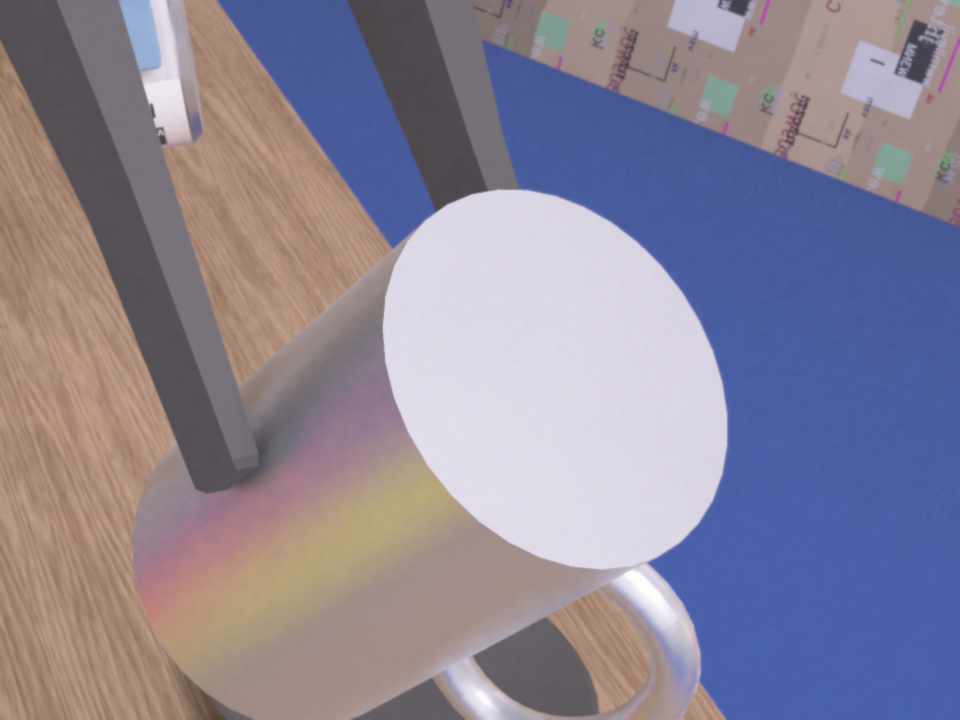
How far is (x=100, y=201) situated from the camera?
400mm

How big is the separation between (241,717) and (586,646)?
19.8 cm

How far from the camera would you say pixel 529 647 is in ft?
2.975

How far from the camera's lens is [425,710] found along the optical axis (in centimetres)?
87.2

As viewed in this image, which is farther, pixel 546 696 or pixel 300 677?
pixel 546 696

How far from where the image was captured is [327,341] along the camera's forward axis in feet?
1.214

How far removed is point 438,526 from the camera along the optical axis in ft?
1.149

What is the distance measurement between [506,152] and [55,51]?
0.333 ft

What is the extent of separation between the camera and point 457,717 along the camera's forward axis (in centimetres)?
87.3

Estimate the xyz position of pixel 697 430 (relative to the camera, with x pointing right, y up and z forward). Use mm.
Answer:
(41, -13, 378)

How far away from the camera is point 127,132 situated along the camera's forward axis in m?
0.393

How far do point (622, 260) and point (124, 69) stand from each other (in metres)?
0.105

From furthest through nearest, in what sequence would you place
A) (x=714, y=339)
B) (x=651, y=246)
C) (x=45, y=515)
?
1. (x=651, y=246)
2. (x=714, y=339)
3. (x=45, y=515)

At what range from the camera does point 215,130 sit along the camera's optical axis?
1333mm

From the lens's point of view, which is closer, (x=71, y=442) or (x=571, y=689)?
(x=571, y=689)

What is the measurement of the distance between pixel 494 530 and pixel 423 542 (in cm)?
1.7

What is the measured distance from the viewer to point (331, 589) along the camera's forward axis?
0.380m

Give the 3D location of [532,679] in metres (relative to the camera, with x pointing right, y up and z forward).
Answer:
(0.023, -0.141, 0.894)

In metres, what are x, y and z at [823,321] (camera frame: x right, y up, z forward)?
(0.534, 0.060, 3.148)

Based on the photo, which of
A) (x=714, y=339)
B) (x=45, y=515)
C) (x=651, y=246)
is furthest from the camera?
(x=651, y=246)

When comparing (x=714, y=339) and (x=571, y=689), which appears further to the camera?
(x=714, y=339)

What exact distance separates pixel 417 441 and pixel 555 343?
39mm

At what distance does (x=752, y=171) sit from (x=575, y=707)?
281.4cm
